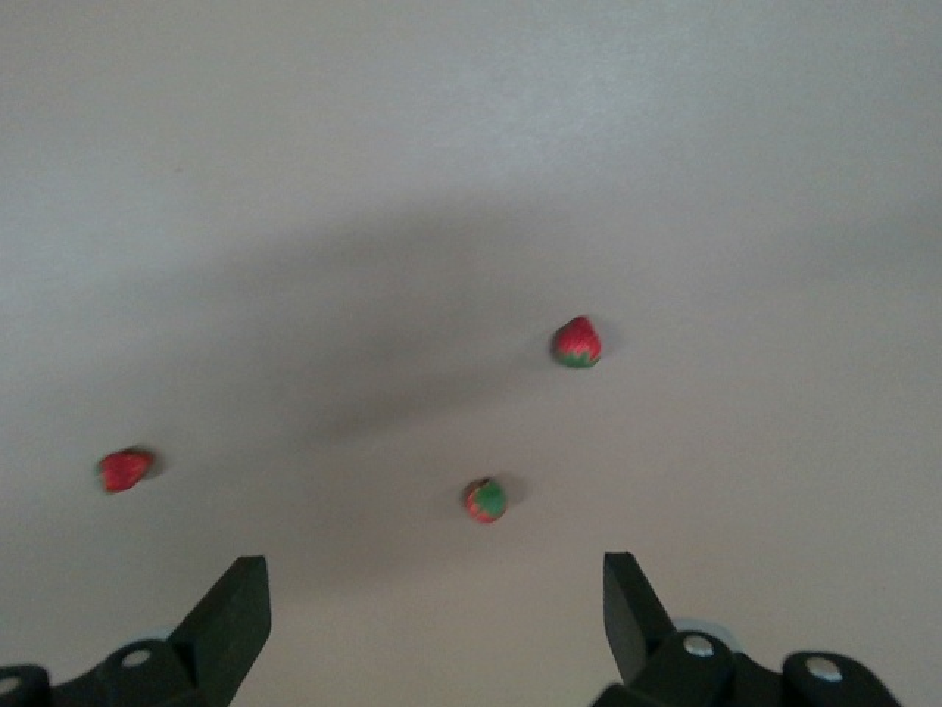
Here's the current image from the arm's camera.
Q1. For a 2 centimetres opening, is the red strawberry at 577,345 narrow enough? Answer yes or no.
A1. no

